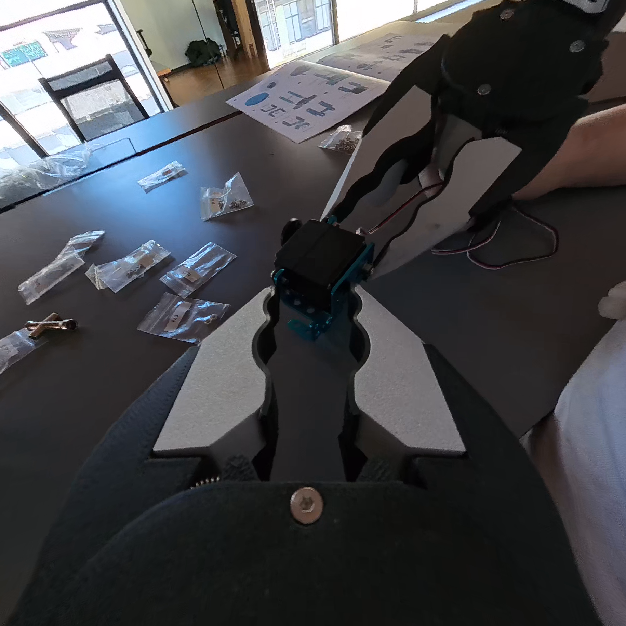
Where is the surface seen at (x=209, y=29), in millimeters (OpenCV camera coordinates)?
(-1499, -4092, 3995)

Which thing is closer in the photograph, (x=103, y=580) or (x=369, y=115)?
(x=103, y=580)

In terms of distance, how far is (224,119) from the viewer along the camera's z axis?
494mm

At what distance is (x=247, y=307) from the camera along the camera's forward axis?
11.5cm

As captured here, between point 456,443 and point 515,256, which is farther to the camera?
point 515,256

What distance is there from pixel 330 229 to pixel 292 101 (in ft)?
1.42

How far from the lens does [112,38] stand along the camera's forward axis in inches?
93.87

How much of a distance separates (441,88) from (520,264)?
0.420 feet

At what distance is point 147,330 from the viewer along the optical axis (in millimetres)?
222

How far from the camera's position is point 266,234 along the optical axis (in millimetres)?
271

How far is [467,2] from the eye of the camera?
11.611ft

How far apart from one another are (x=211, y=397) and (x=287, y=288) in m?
0.09

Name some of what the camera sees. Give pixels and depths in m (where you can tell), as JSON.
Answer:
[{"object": "worktop", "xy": [129, 358], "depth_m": 0.210}, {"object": "black servo", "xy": [319, 258], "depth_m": 0.148}, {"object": "blue bracket", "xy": [310, 326]}]

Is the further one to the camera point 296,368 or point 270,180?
point 270,180

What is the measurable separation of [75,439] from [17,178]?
499mm

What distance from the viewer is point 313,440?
0.506 ft

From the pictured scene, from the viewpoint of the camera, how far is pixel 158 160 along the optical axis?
426 mm

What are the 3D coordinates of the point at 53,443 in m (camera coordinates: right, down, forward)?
(-0.168, 0.085, 0.179)
